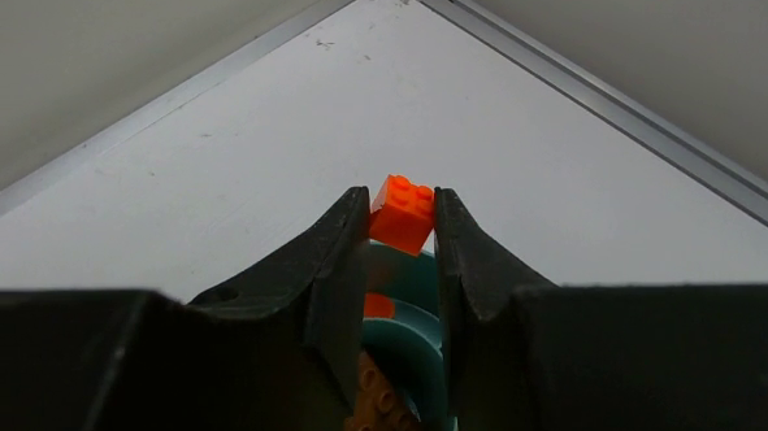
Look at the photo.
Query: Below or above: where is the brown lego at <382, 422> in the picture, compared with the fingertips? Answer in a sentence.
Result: In the picture, the brown lego at <382, 422> is below the fingertips.
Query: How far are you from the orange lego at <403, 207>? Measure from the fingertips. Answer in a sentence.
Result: The separation between the fingertips and the orange lego at <403, 207> measures 5 mm.
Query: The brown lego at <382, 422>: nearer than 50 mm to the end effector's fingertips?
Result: Nope
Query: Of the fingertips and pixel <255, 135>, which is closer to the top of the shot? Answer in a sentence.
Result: Pixel <255, 135> is closer to the top edge than the fingertips.
